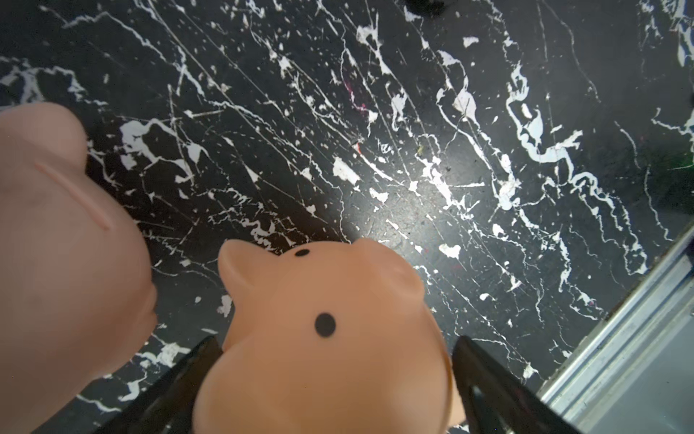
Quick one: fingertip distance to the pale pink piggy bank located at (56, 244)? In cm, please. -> Distance is 10.3 cm.
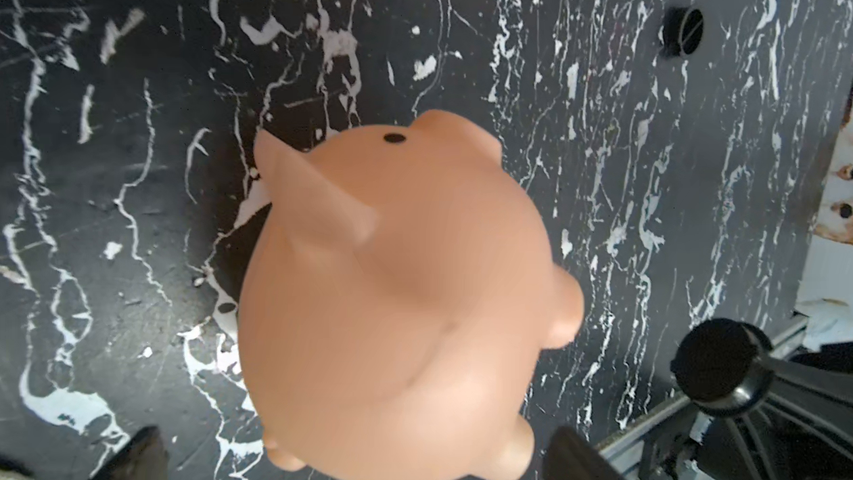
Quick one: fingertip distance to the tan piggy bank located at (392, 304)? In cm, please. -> Distance is 3.4 cm.
